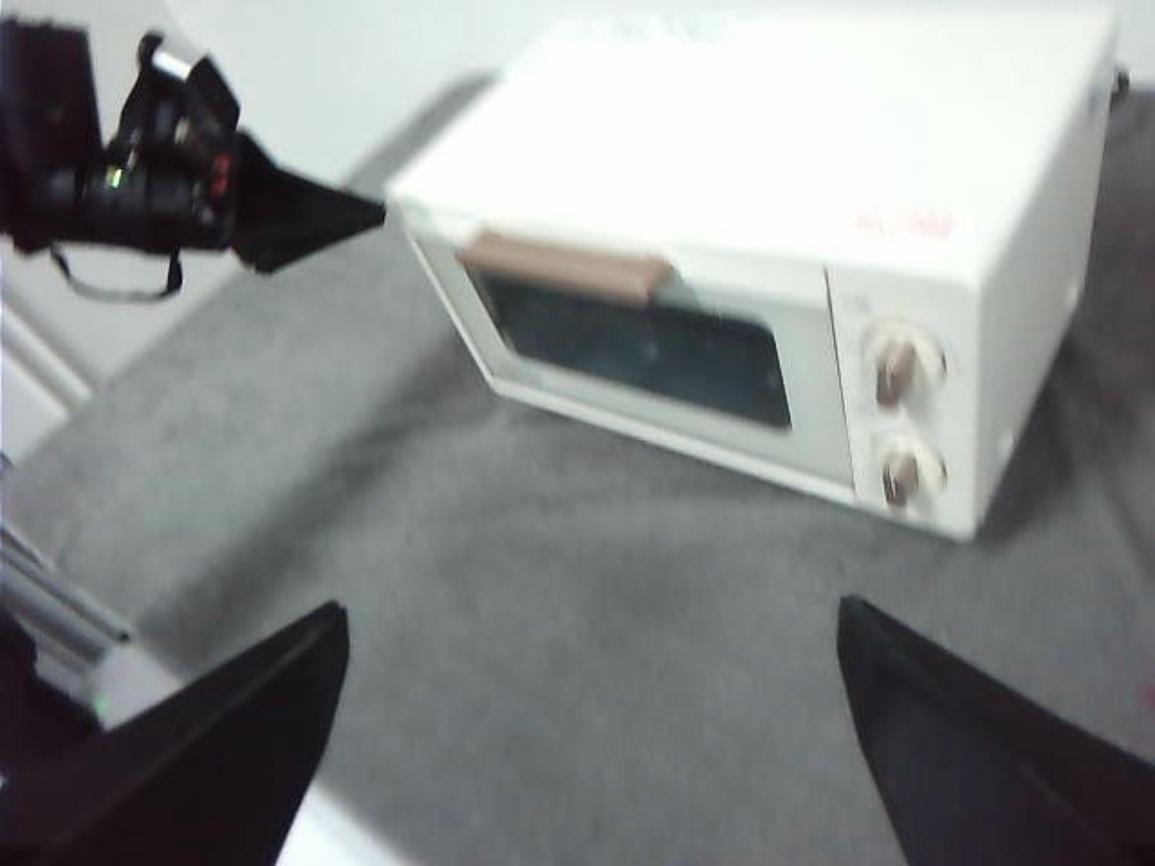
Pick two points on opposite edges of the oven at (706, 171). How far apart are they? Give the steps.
True span ≈ 40.2 cm
Edge pixels: (479, 100), (1081, 290)
Span in the image = √((1081 - 479)² + (290 - 100)²) = 631 px
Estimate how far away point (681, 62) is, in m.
0.51
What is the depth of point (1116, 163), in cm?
62.6
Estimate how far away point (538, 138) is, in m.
0.50
